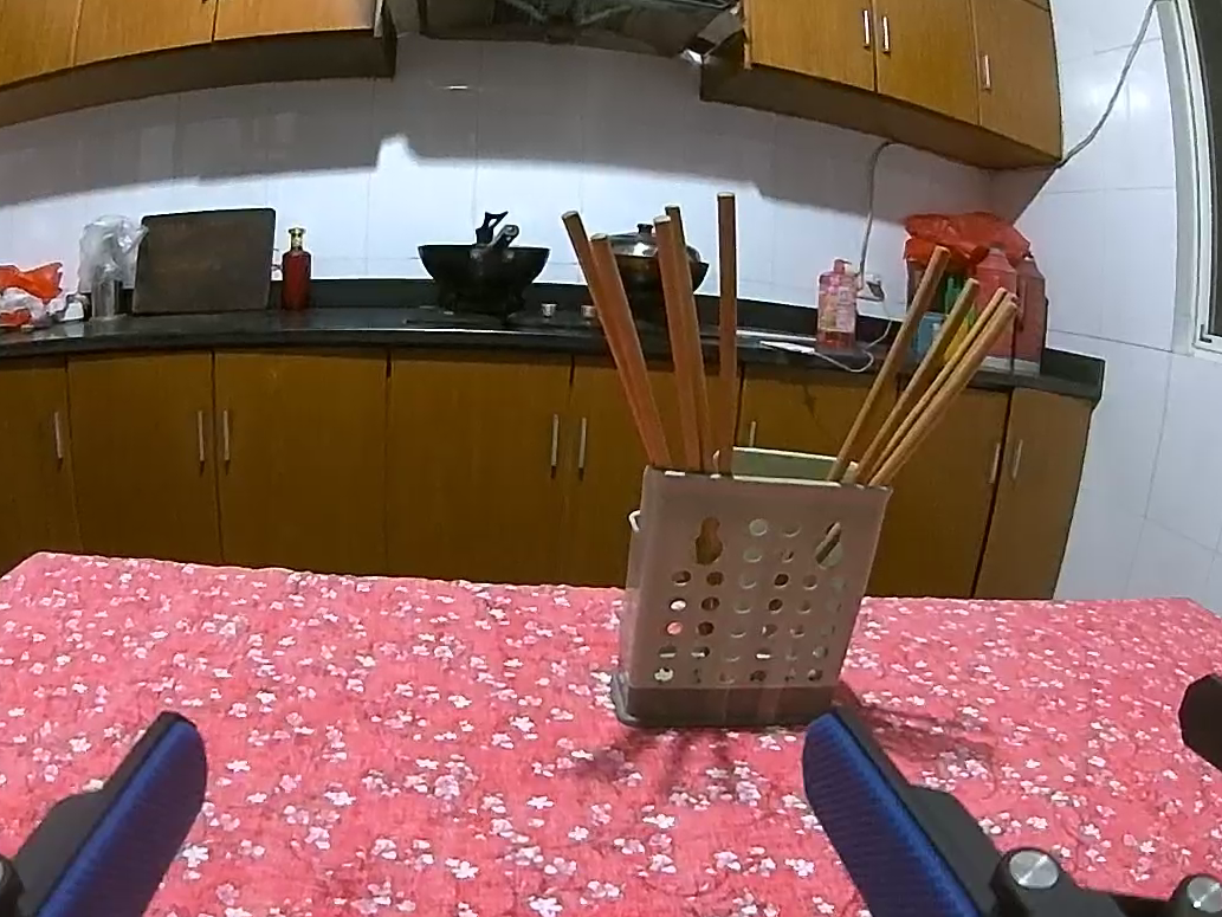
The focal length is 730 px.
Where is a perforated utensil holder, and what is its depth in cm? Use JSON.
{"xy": [749, 572], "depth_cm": 35.4}
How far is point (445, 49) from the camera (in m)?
1.740
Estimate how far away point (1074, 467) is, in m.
1.606
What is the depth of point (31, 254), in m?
1.810
